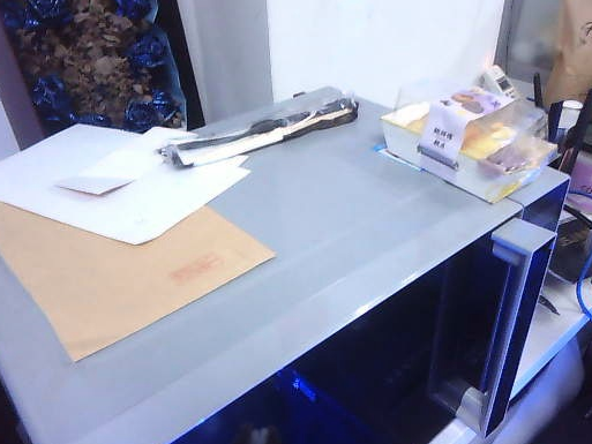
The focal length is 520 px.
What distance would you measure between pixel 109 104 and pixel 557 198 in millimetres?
526

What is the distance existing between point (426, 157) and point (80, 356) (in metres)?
0.314

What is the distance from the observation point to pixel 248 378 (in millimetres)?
287

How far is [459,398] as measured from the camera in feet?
1.768

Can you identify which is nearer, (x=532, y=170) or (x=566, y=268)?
(x=532, y=170)

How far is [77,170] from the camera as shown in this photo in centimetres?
48.4

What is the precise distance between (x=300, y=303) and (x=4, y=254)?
0.221m

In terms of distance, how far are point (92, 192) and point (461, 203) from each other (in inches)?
12.13

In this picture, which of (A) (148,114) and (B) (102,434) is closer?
(B) (102,434)

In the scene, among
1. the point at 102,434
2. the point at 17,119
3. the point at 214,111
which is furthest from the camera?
the point at 214,111

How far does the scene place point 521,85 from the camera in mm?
1206

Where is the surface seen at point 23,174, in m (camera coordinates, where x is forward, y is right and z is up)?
(0.481, -0.245, 0.043)

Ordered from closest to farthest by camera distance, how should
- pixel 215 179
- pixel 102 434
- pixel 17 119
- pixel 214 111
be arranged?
pixel 102 434 < pixel 215 179 < pixel 17 119 < pixel 214 111

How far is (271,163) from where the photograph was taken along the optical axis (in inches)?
19.38

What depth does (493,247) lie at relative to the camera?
405 millimetres

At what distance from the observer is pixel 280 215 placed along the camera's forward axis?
0.418 m

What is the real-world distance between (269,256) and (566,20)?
0.985 m

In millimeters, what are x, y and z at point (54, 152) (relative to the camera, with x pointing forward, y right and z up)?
(517, -234, 67)

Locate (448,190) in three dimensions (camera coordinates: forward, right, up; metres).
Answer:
(0.441, 0.129, 0.026)

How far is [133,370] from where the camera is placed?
11.55 inches

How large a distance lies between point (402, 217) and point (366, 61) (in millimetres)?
529

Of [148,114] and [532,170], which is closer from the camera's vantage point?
[532,170]

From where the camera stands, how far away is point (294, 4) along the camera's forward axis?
28.68 inches
